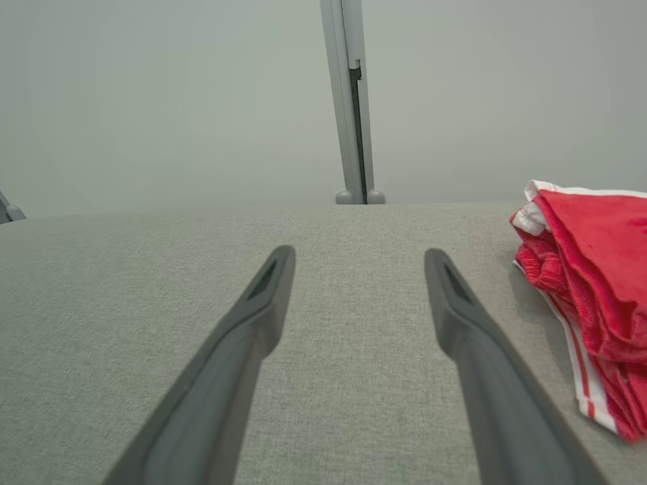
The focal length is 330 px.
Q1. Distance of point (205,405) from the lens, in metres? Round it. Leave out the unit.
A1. 0.06

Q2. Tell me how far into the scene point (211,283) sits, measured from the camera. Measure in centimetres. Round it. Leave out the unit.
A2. 32

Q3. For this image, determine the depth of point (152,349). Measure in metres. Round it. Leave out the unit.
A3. 0.27

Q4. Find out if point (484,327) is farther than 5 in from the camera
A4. nope

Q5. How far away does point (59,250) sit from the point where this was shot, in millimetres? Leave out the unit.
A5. 439

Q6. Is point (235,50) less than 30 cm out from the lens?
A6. nope

